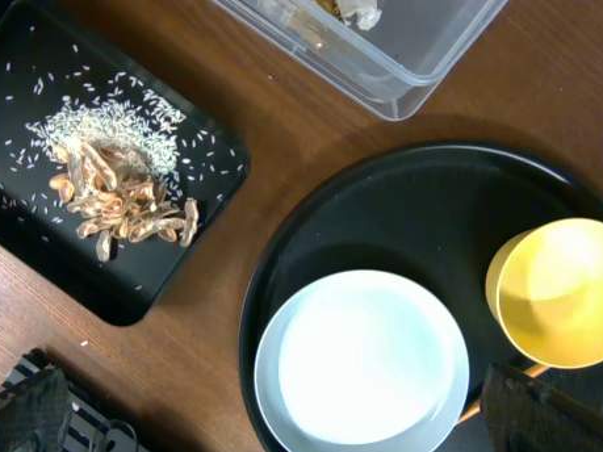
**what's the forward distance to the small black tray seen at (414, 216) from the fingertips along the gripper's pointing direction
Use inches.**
Approx. 11.0 inches.

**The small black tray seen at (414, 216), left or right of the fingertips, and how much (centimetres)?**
11.9 centimetres right.

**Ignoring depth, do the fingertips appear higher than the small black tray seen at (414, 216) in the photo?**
No.

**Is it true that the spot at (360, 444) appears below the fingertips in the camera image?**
Yes.

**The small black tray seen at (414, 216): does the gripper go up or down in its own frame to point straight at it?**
Down.

